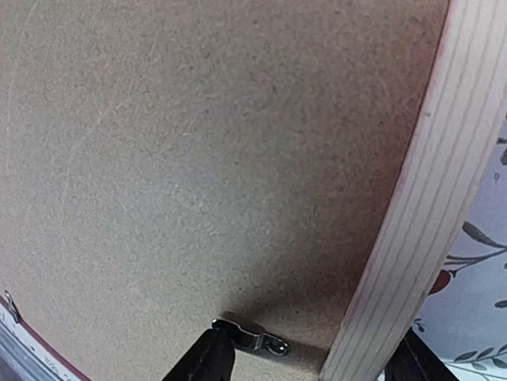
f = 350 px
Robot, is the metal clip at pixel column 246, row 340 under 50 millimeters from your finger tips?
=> Yep
